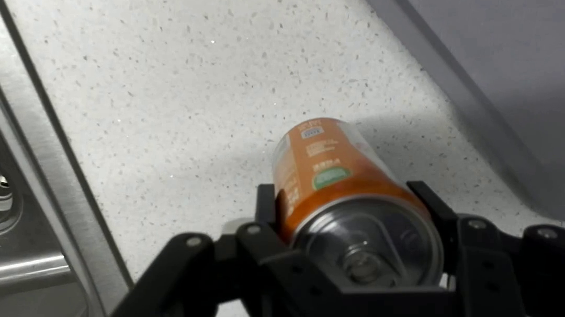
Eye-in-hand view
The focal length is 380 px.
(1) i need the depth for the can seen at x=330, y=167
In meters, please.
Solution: about 0.148 meters
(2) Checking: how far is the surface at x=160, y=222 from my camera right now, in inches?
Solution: about 12.0 inches
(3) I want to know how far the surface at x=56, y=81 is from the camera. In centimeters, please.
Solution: about 26.4 centimeters
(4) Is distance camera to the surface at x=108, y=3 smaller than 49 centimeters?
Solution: yes
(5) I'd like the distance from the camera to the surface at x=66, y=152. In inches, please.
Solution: about 11.1 inches
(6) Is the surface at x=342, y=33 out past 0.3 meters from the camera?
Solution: no
